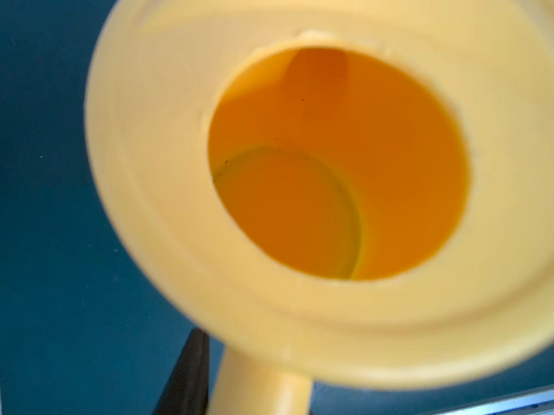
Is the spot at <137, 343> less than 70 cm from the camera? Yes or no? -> yes
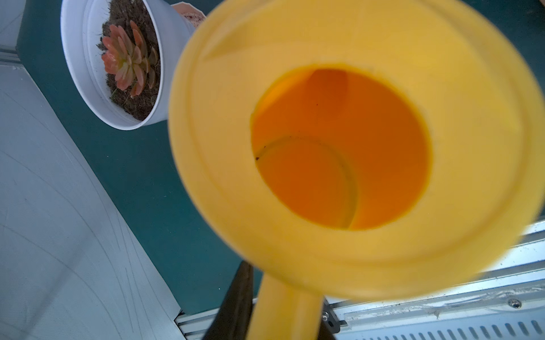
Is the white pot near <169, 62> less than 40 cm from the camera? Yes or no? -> yes
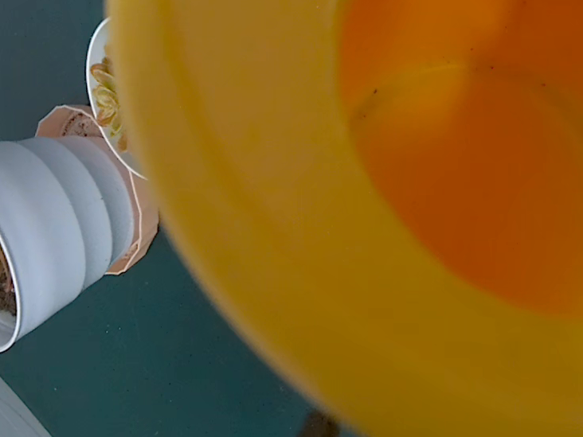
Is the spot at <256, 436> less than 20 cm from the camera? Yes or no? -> no
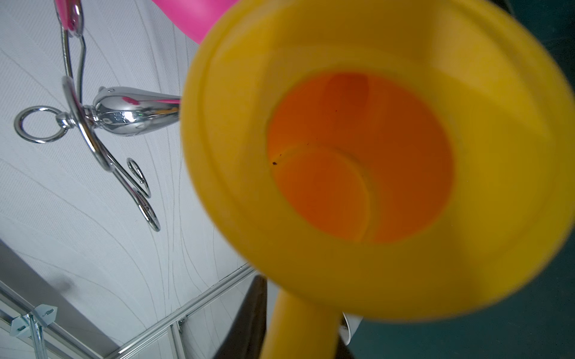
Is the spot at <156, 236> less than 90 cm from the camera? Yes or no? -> yes
